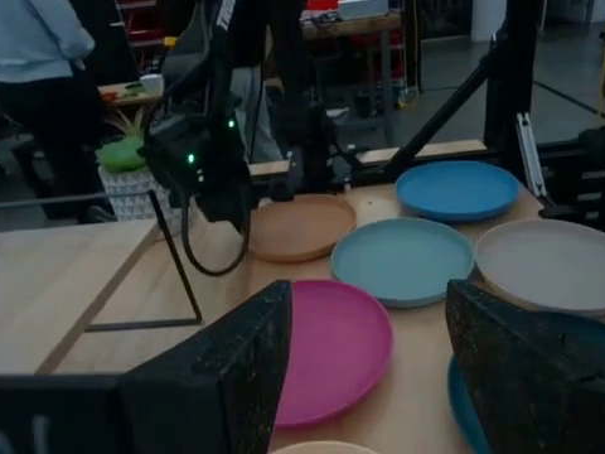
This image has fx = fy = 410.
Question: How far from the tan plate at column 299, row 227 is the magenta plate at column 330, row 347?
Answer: 11.0 in

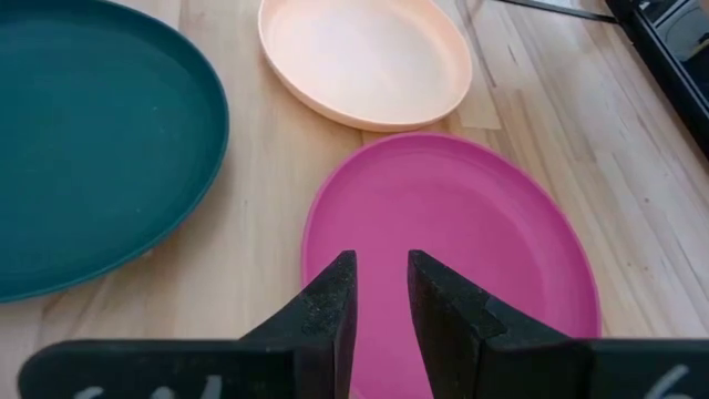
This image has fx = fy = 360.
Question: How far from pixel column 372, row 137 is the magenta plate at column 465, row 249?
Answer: 4.3 in

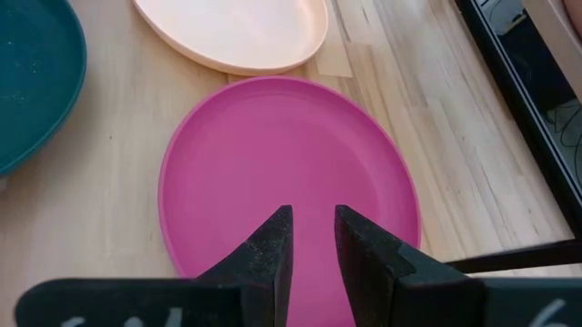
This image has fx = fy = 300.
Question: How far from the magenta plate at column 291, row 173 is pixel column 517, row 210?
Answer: 10.9 in

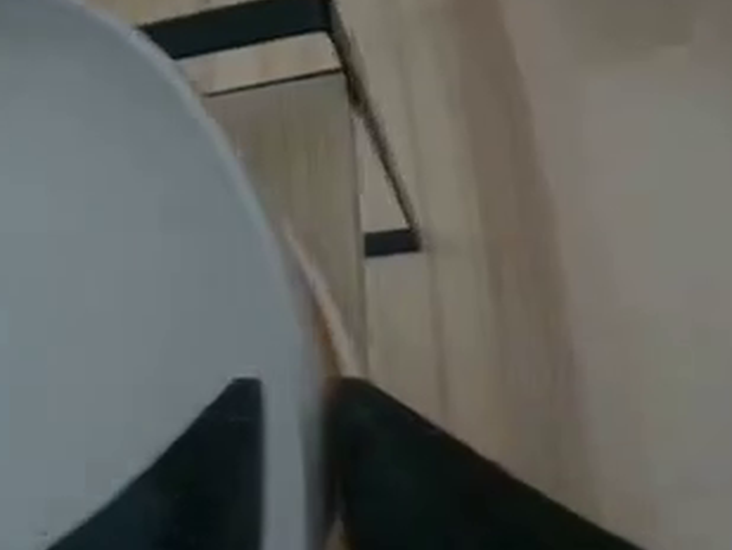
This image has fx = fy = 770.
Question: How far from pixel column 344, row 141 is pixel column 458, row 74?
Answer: 6.9 in

